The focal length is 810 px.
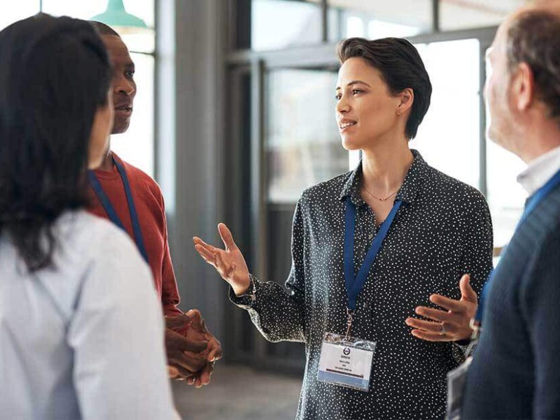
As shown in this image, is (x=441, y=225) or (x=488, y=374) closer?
(x=488, y=374)

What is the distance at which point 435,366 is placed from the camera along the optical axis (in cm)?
205

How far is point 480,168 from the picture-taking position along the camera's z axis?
5.23 meters

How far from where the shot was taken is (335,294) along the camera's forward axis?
6.97 ft

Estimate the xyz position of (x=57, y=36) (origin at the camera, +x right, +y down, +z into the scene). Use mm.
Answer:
(-340, -265, 1231)

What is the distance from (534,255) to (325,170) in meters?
4.94

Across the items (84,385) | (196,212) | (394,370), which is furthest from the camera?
(196,212)

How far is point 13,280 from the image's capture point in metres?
1.18

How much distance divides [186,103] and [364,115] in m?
4.39

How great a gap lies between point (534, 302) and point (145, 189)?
124cm

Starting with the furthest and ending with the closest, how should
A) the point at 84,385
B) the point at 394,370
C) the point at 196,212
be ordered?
the point at 196,212 → the point at 394,370 → the point at 84,385

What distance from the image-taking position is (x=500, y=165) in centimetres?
517

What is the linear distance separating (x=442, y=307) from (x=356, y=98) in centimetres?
62

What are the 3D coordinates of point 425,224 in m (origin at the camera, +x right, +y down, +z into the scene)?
(0.38, 0.04, 2.11)

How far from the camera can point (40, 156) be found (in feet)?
3.89

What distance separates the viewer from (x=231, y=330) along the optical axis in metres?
6.60

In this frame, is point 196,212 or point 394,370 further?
point 196,212

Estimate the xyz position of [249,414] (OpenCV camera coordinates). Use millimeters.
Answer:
(-195, 1288, 5066)

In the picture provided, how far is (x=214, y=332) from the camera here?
6492 mm

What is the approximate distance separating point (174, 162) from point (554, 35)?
17.2 ft

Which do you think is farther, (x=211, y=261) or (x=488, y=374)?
(x=211, y=261)

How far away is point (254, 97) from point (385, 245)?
444cm

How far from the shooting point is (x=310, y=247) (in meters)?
2.25
